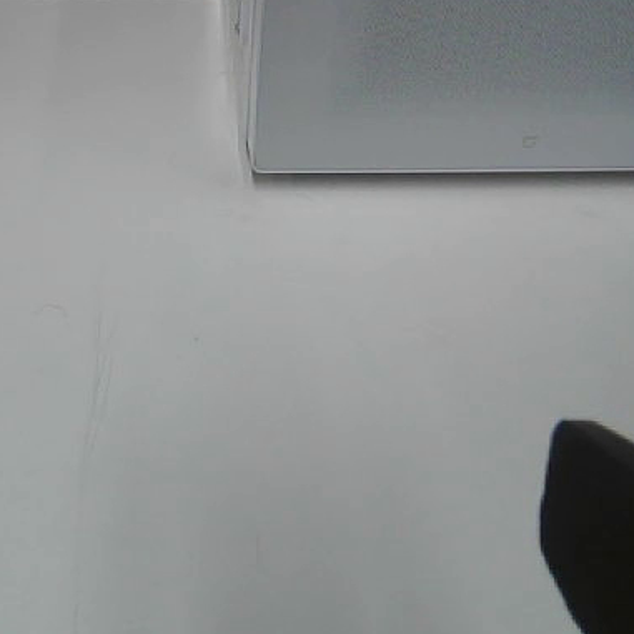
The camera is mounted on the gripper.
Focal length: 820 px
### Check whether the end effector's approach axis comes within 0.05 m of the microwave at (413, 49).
no

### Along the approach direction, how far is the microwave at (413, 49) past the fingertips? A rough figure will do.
It's 39 cm.

